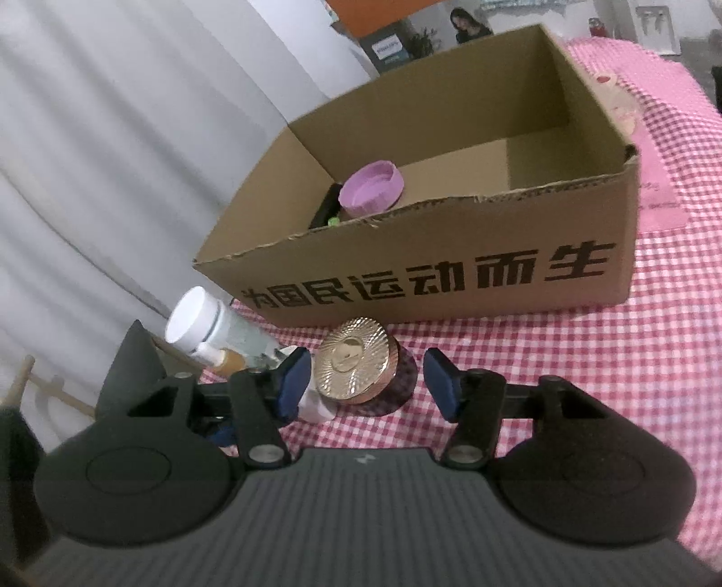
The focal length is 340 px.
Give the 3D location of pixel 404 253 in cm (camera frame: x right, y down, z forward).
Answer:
(2.0, -1.3, 17.8)

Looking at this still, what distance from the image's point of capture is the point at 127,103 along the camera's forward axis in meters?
0.908

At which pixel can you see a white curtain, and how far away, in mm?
[113, 136], 895 mm

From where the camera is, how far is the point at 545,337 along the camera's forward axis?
0.188 meters

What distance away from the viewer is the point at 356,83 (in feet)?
5.195

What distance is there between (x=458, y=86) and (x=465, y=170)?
0.287ft

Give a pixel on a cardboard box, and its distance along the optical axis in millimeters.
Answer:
[451,271], 181 millimeters

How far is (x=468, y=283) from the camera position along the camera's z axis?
0.619ft

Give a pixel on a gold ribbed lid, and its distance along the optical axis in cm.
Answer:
[354, 364], 20.3 cm

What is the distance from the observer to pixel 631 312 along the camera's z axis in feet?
0.525

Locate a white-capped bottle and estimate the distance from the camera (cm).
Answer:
[199, 323], 22.3 cm

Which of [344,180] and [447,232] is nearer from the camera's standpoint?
[447,232]

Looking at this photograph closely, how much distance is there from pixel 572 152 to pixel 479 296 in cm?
18.5

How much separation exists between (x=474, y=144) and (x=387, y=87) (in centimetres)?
11.3

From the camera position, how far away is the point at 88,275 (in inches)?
32.75

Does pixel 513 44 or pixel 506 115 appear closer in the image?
pixel 513 44

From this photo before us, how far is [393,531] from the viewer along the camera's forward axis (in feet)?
0.129

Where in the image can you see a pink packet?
(641, 149)

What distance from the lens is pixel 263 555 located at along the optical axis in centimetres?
3.3

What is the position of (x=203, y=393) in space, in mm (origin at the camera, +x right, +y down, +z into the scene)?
(-44, 31, 81)

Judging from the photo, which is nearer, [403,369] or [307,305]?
[403,369]

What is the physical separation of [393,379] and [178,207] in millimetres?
1245

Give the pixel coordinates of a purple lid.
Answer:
(371,190)
